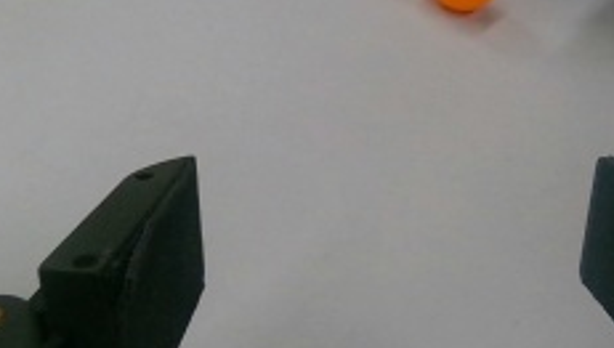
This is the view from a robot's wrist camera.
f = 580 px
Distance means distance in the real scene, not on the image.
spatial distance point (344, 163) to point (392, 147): 0.9 in
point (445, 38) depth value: 11.7 in
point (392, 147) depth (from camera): 9.3 in
